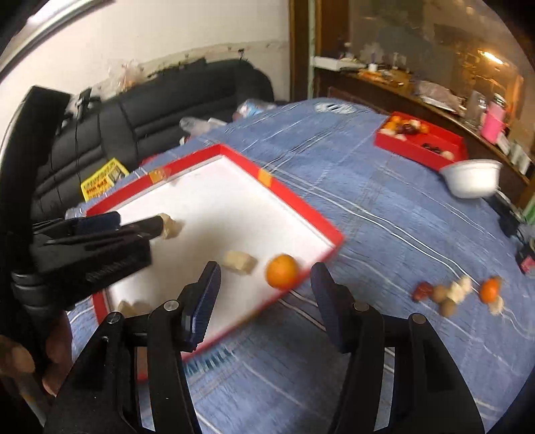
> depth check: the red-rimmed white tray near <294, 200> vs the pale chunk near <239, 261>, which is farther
the red-rimmed white tray
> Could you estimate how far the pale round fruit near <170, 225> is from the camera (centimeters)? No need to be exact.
23 cm
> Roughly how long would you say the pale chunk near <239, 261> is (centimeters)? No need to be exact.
3 cm
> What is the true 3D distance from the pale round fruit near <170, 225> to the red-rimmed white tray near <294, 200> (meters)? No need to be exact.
0.15 m
